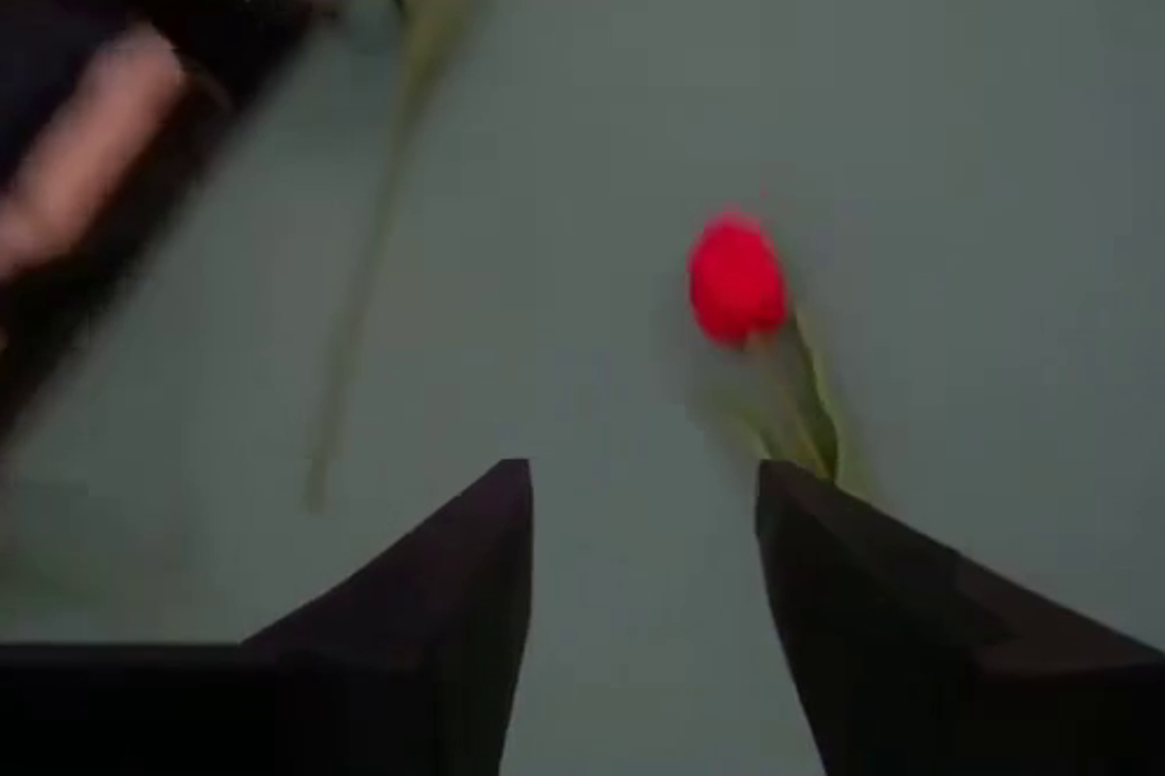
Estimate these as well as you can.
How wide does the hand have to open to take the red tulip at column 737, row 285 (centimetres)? 3.1 cm
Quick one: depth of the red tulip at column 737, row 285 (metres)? 0.256 m
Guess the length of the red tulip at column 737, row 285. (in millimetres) 44 mm
